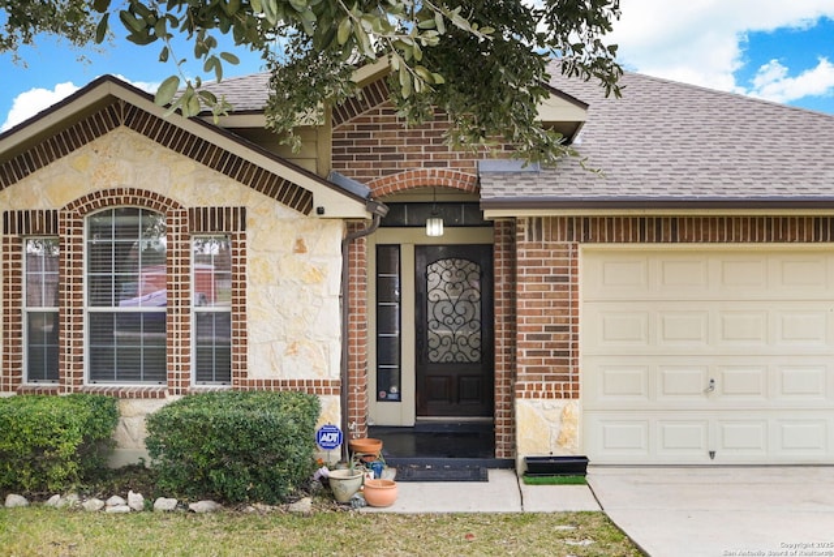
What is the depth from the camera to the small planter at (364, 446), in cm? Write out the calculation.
Edge pixels: (349, 445), (382, 446)
True size across the view ≈ 37.8 cm
Apparent size = √((382 - 349)² + (446 - 445)²) = 33 px
Focal length ≈ 750 px
Depth = focal length × true size / apparent size = 750 × 37.8 / 33 = 859.1 cm
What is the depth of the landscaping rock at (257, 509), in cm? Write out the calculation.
Edge pixels: (243, 506), (274, 510)
True size across the view ≈ 29.2 cm
Apparent size = √((274 - 243)² + (510 - 506)²) = 31 px
Depth = focal length × true size / apparent size = 750 × 29.2 / 31 = 706.5 cm
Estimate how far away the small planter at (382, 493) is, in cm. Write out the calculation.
Edge pixels: (362, 493), (397, 493)
True size across the view ≈ 34.3 cm
Apparent size = 397 - 362 = 35 px
Depth = focal length × true size / apparent size = 750 × 34.3 / 35 = 735.0 cm
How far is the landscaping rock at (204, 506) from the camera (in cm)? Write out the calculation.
Edge pixels: (188, 506), (221, 506)
True size across the view ≈ 31.5 cm
Apparent size = 221 - 188 = 33 px
Depth = focal length × true size / apparent size = 750 × 31.5 / 33 = 715.9 cm
